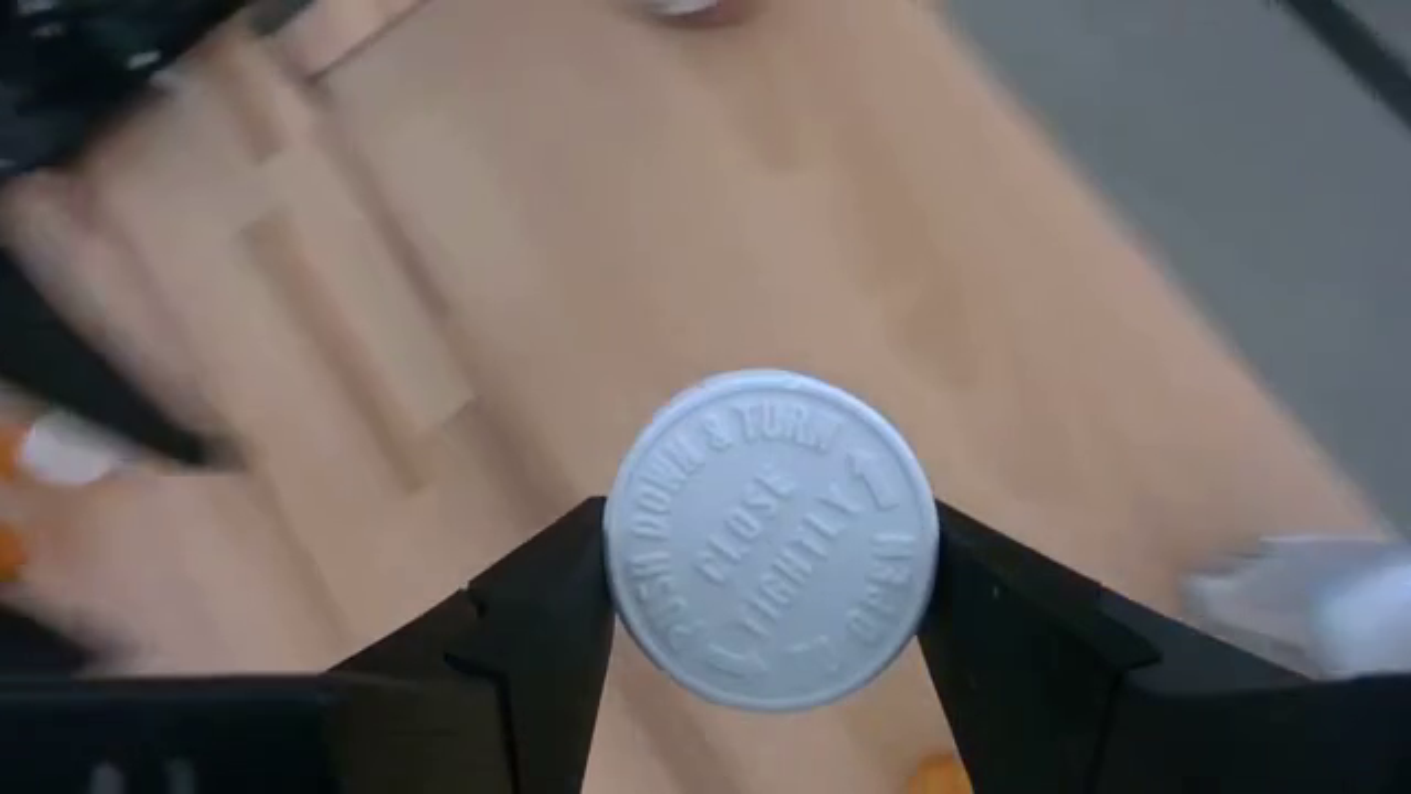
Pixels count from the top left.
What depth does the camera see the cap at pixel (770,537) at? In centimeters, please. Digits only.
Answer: 9.1
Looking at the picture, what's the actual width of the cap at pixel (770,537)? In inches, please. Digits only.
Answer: 1.7
